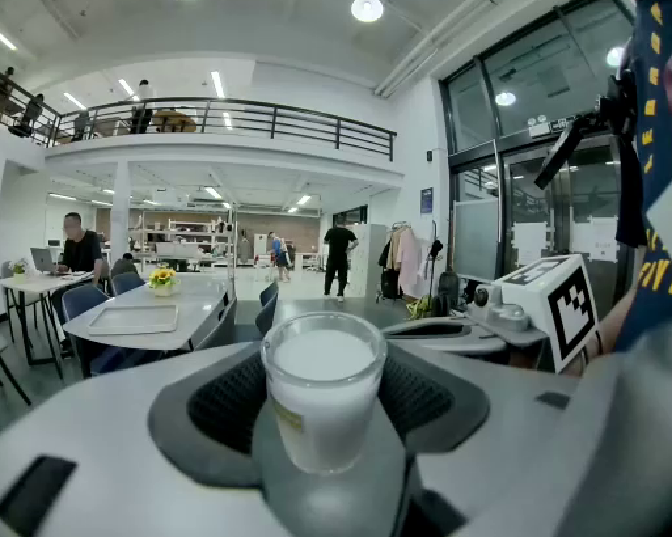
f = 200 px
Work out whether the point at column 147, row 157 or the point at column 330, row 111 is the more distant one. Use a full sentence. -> Ranking the point at column 147, row 157 and the point at column 330, row 111 by depth, the farther comes out as the point at column 330, row 111.
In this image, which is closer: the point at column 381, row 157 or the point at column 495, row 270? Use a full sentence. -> Weighing the point at column 381, row 157 against the point at column 495, row 270 for camera distance, the nearer is the point at column 495, row 270.
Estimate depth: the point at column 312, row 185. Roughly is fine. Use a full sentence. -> The depth of the point at column 312, row 185 is 4.9 metres.
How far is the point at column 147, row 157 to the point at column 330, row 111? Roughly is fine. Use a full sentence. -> The actual distance between the point at column 147, row 157 and the point at column 330, row 111 is close to 3.8 metres.
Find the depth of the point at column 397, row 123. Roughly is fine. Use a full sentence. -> The estimated depth of the point at column 397, row 123 from the camera is 3.9 metres.
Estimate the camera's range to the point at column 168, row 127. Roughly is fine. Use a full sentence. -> In camera coordinates, the point at column 168, row 127 has a depth of 2.5 metres.
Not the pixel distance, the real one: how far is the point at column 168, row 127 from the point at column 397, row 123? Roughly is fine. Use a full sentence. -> The direct distance between the point at column 168, row 127 and the point at column 397, row 123 works out to 5.0 metres.
